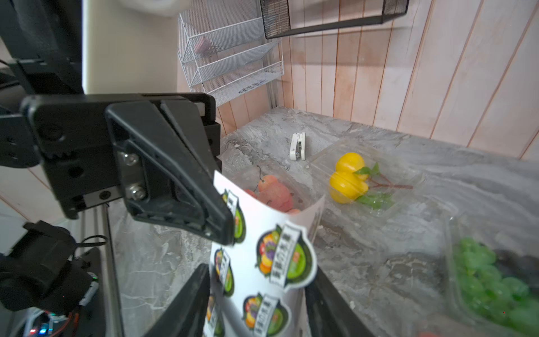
> How much lateral travel brings the tool tip in line with the small sticker near 223,270? Reply in plain English.
My estimate is 1.6 cm left.
